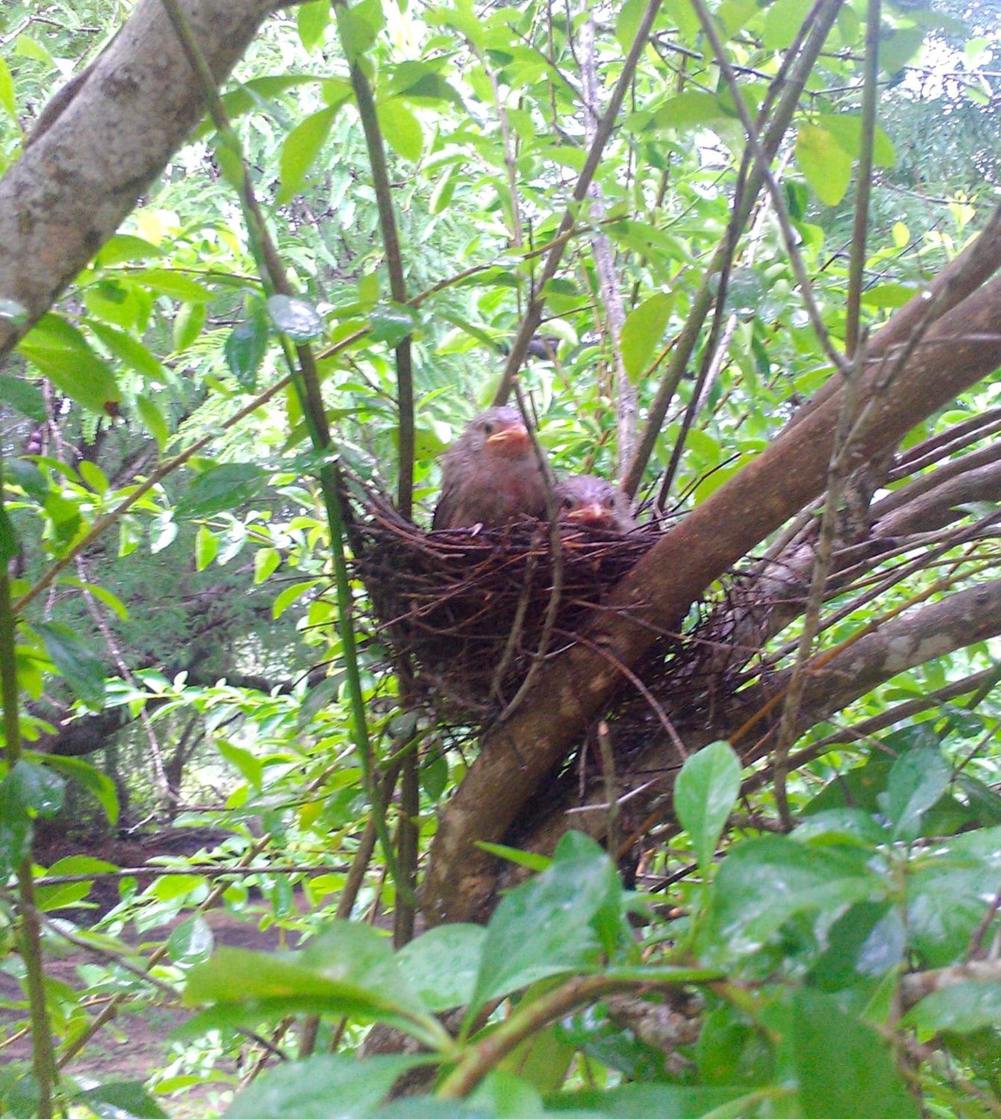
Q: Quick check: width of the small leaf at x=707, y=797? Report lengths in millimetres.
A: Something like 27mm.
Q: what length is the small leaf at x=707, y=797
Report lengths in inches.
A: I'd say 2.3in.
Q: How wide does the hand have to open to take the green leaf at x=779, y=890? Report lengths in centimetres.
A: That'd be about 3.3cm.
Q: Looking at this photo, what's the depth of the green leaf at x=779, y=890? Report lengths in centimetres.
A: It's 54.1cm away.
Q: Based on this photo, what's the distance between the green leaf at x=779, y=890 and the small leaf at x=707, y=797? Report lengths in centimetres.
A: Straight line: 6.6cm.
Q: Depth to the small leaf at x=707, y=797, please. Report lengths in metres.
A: 0.598m, roughly.
